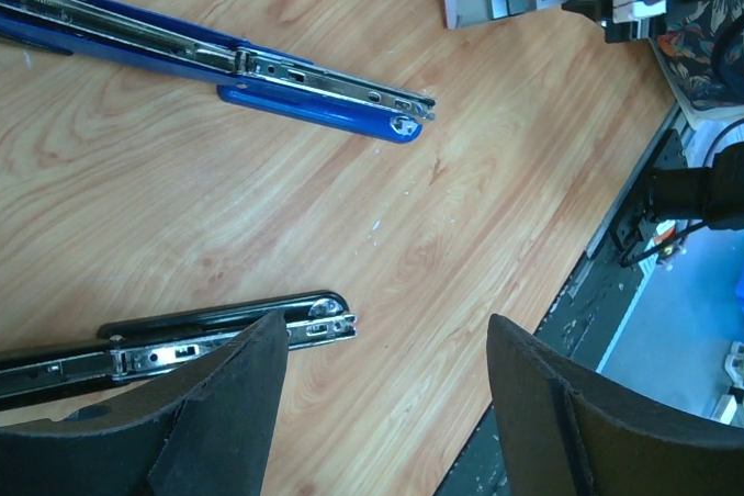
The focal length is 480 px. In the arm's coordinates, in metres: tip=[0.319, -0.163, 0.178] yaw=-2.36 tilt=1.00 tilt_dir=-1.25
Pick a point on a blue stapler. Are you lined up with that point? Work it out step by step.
Blue stapler: at (247, 66)
Going straight down, the gripper lands at: (227, 286)
Gap right in the image ≈ 0.001 m
Gap up in the image ≈ 0.124 m
Image right, in the arm's axes = (cos(yaw), sin(yaw)) = (cos(-2.36), sin(-2.36)) = (-0.710, -0.704)
Image up, in the arm's axes = (-sin(yaw), cos(yaw)) = (0.704, -0.710)
Move = gap right * image right + gap up * image up = 0.001 * (-0.710, -0.704) + 0.124 * (0.704, -0.710) = (0.087, -0.089) m
Target = tip + move = (0.319, -0.163) + (0.087, -0.089) = (0.406, -0.252) m
Distance to move = sqrt(0.087^2 + (-0.089)^2) = 0.124 m
Lined up (within 0.02 m)? 0.124 >= 0.02, so no
